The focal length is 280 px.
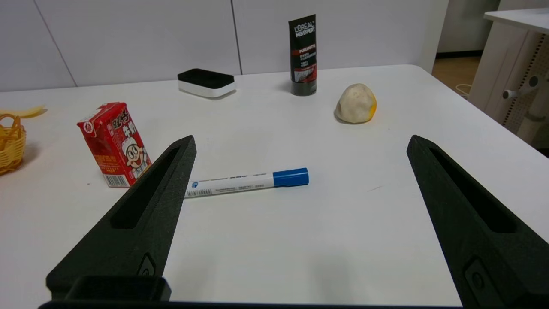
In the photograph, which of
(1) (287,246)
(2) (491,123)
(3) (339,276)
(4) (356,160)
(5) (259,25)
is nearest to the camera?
(3) (339,276)

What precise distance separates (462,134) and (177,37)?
1.856ft

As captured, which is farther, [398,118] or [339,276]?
[398,118]

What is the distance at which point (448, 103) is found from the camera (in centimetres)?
47.0

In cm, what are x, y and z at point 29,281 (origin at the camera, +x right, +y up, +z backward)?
(-22.9, -11.6, -25.5)

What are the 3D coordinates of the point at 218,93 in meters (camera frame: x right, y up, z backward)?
(-0.113, 0.122, -0.538)

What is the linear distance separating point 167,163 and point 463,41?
3.270 meters

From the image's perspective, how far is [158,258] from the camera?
0.272ft

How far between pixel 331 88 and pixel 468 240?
0.500 m

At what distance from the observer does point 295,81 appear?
514 mm

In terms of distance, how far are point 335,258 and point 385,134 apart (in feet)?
0.736

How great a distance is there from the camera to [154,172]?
0.096 metres

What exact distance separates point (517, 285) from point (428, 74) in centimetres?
59.7

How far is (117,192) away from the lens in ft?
1.124

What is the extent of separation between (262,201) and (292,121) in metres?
0.183

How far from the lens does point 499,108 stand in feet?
4.090

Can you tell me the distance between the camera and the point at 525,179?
12.62 inches

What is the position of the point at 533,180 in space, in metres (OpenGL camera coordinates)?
(0.296, -0.027, -0.318)

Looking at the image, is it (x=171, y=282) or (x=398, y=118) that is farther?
(x=398, y=118)

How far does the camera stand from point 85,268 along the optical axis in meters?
0.063

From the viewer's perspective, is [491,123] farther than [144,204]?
Yes

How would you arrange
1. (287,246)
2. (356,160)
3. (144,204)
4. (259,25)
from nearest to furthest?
(144,204) < (287,246) < (356,160) < (259,25)

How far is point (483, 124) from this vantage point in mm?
415
